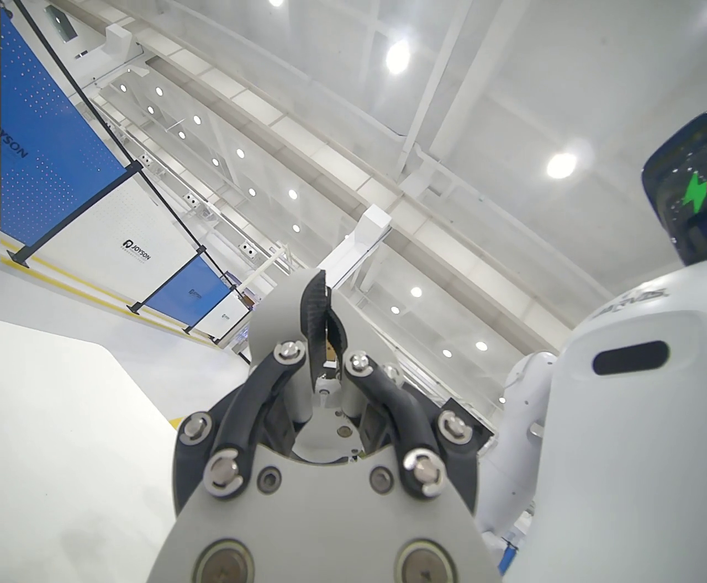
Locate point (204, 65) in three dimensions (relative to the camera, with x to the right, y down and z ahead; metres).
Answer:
(-2.633, -4.637, 5.034)

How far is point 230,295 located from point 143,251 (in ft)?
6.599

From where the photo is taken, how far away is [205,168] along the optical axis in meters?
7.004

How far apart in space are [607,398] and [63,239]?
3000 millimetres

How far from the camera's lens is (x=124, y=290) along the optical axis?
2.828m

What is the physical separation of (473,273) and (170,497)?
4781mm

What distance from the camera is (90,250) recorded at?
7.242 ft

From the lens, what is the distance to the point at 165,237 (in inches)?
109.55

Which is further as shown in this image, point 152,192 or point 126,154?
point 152,192

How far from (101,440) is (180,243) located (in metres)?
3.086

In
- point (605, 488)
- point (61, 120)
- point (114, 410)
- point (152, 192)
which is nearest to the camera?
point (605, 488)

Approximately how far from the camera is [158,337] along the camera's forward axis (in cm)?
303.7

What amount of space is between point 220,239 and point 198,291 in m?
3.183

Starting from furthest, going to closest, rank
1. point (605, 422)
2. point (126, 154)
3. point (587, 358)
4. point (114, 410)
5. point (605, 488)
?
point (126, 154) > point (114, 410) > point (587, 358) > point (605, 422) > point (605, 488)

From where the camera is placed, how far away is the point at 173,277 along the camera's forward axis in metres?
3.302

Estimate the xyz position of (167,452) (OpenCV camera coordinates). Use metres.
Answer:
(-0.323, 0.305, 0.488)

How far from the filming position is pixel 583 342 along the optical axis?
0.254 m

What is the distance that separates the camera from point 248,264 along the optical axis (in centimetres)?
660.5

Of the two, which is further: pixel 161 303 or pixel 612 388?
pixel 161 303

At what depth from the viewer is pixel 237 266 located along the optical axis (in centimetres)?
658.5

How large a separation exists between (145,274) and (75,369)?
9.749 ft

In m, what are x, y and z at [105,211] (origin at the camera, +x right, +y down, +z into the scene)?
(-1.896, -0.692, 2.079)
